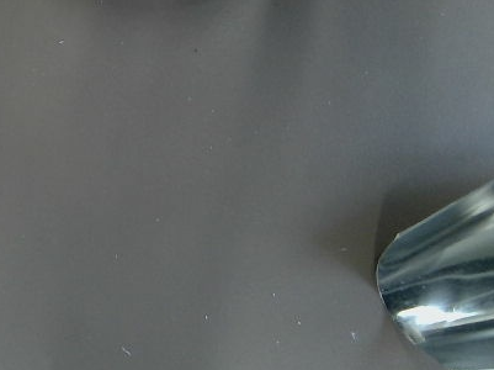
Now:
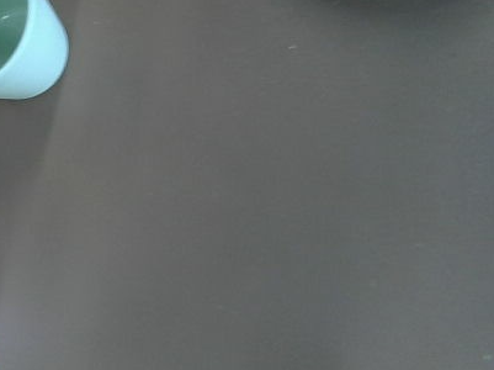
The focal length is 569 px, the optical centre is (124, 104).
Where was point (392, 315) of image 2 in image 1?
[135, 283]
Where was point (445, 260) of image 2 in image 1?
[182, 234]
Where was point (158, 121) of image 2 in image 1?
out of view
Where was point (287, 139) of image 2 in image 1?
[54, 127]
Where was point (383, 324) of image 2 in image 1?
[128, 292]
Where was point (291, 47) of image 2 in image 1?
[61, 42]
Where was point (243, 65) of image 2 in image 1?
[18, 59]
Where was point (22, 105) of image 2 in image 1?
out of view
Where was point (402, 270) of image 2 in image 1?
[146, 244]
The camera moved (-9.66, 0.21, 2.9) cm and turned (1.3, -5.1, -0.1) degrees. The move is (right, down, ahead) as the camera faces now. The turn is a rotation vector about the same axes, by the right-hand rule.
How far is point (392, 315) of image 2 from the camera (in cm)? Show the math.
Match in image 1: (135, 283)
Lens distortion: small
Corrected for the turn = (135, 283) rotated by (-1.3, 5.1, 0.1) degrees = (186, 298)
Shift in x = 186 - 392 = -206 px
Pixels from centre = 186 - 124 = 62 px
Depth = (focal length * move right - pixels from centre * move ahead) / shift = (569 * (-9.66) - 62 * 2.9) / (-206) = (-5496.54 - 179.8) / (-206) = -5676.34 / (-206) = 27.6 cm
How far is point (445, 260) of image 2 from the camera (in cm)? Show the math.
Match in image 1: (182, 234)
Lens distortion: small
Corrected for the turn = (182, 234) rotated by (-1.3, 5.1, 0.1) degrees = (234, 250)
Shift in x = 234 - 445 = -211 px
Pixels from centre = 234 - 124 = 110 px
Depth = (focal length * move right - pixels from centre * move ahead) / shift = (569 * (-9.66) - 110 * 2.9) / (-211) = (-5496.54 - 319) / (-211) = -5815.54 / (-211) = 27.6 cm
